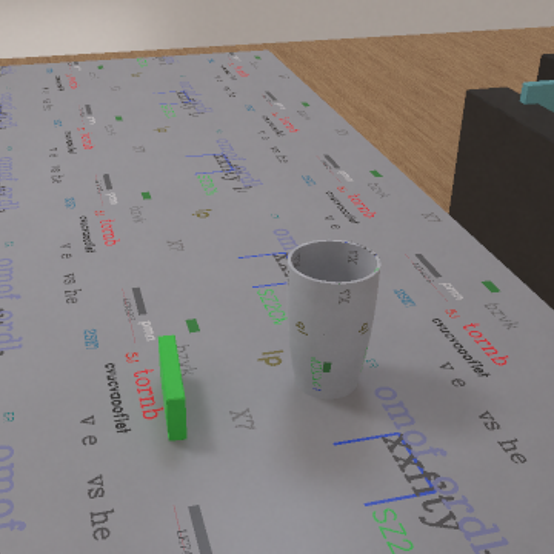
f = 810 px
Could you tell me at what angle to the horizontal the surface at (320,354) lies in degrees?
84°.
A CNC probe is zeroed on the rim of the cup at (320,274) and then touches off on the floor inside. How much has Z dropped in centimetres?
9 centimeters.
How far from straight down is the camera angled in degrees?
60°.
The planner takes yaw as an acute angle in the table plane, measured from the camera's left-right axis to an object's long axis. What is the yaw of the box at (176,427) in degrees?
79°.
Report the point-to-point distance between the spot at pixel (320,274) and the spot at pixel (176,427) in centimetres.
14 centimeters.
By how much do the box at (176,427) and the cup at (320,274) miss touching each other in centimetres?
7 centimeters.
